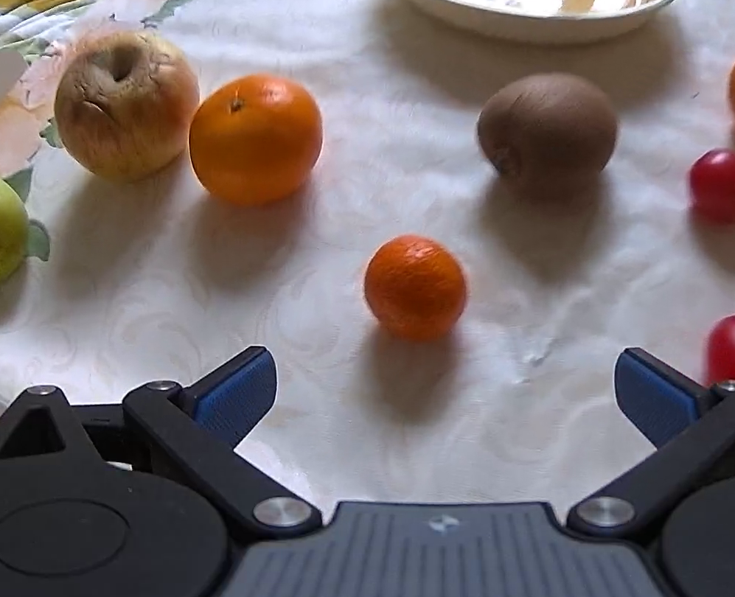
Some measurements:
What depth would a depth sensor at the camera report for the spot at (x=663, y=2)?
Answer: 22.7 centimeters
please estimate depth for the spot at (x=266, y=97)
Answer: 20.4 centimeters
What's the depth of the spot at (x=371, y=263) in this frame?
Answer: 18.1 centimeters
How far does the spot at (x=371, y=263) sit from the spot at (x=266, y=97)?
Answer: 8.1 centimeters
Is the spot at (x=260, y=281) in excess of 30 centimeters from the lens?
Answer: Nope
I need to know: is the spot at (x=706, y=133) over 11 centimeters from the camera?
Answer: Yep
Next: the spot at (x=494, y=120) or the spot at (x=522, y=432), which is closer to the camera?
Answer: The spot at (x=522, y=432)
